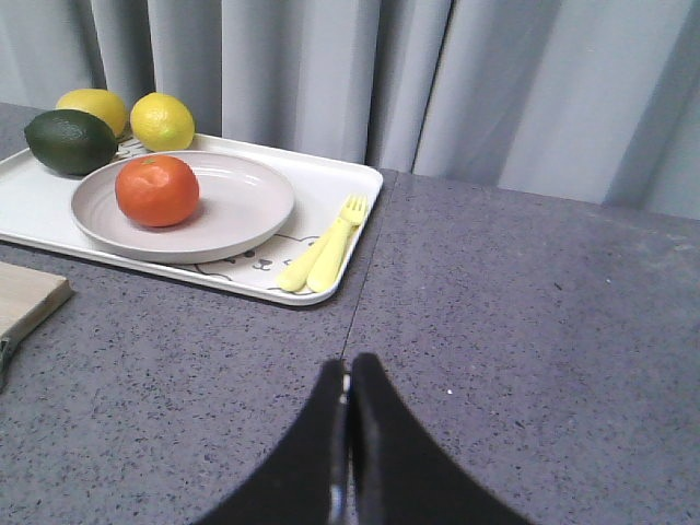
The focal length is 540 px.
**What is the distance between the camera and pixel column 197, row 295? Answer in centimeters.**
42.7 centimetres

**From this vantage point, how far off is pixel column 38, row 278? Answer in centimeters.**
40.2 centimetres

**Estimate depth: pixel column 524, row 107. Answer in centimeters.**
63.1 centimetres

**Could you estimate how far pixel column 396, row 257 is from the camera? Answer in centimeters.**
49.8 centimetres

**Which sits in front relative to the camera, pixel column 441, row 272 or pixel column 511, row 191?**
Pixel column 441, row 272

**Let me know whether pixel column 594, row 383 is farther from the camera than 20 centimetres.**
Yep

